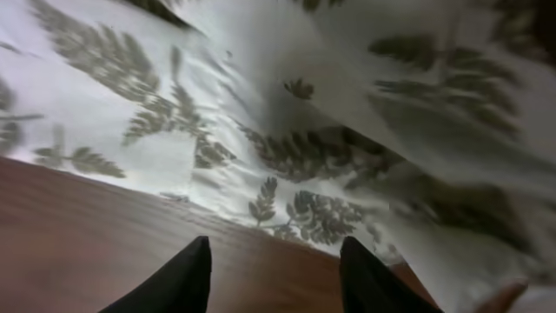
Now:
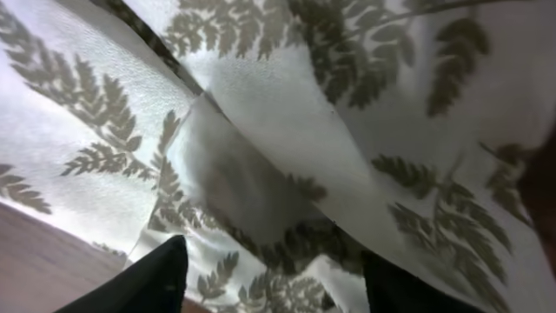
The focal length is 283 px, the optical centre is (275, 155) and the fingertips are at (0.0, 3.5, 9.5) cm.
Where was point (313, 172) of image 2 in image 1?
[297, 72]
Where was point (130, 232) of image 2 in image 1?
[183, 177]
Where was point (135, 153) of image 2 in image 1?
[170, 113]
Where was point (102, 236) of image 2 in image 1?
[165, 186]
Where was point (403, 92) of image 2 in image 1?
out of view
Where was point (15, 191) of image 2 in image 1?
[96, 165]
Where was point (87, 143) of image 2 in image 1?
[132, 114]
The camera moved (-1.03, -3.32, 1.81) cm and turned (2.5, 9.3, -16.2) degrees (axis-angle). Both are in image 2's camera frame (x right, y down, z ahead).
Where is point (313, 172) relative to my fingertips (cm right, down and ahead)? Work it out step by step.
In image 1: (297, 72)
Lens distortion: small
Without the rotation = (297, 72) rotated by (-2.5, -9.3, 16.2) degrees = (272, 88)
Disparity in y = 88 - 172 = -84 px
Pixels from centre = 88 - 155 = -67 px
Depth = (focal length * move down - pixels from centre * move ahead) / disparity = (283 * (-3.32) - (-67) * 1.81) / (-84) = (-939.56 - (-121.27)) / (-84) = -818.29 / (-84) = 9.7 cm
Right of the camera = (x - centre x) * depth / focal length = (313 - 275) * 9.7 / 283 = 1.3 cm
Down from the camera = (y - centre y) * depth / focal length = (172 - 155) * 9.7 / 283 = 0.6 cm
From the fingertips = (right, down, depth) - fingertips = (1.3, 0.6, 9.7) - (0.0, 3.5, 9.5) = (1.3, -2.9, 0.2) cm
If I closed now, would that point be between the fingertips? no
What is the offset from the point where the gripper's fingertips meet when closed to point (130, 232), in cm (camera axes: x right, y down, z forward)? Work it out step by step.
In image 1: (183, 177)
Lens distortion: small
Without the rotation = (183, 177) rotated by (-2.5, -9.3, 16.2) degrees = (125, 156)
Disparity in y = 156 - 232 = -76 px
Pixels from centre = 156 - 155 = 1 px
Depth = (focal length * move down - pixels from centre * move ahead) / disparity = (283 * (-3.32) - 1 * 1.81) / (-76) = (-939.56 - 1.81) / (-76) = -941.37 / (-76) = 12.4 cm
Right of the camera = (x - centre x) * depth / focal length = (130 - 275) * 12.4 / 283 = -6.4 cm
Down from the camera = (y - centre y) * depth / focal length = (232 - 155) * 12.4 / 283 = 3.4 cm
From the fingertips = (right, down, depth) - fingertips = (-6.4, 3.4, 12.4) - (0.0, 3.5, 9.5) = (-6.4, -0.1, 2.9) cm
If I closed now, would that point be between the fingertips? no
